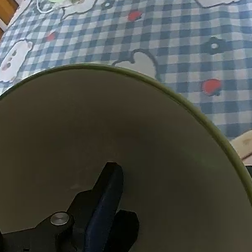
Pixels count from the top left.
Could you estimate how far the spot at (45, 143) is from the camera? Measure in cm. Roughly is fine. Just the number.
12

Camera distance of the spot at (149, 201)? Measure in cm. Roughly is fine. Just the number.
11

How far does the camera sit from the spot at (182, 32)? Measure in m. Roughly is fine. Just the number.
0.33

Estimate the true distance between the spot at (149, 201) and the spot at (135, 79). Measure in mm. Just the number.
60

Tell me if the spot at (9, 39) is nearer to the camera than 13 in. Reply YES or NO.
NO.

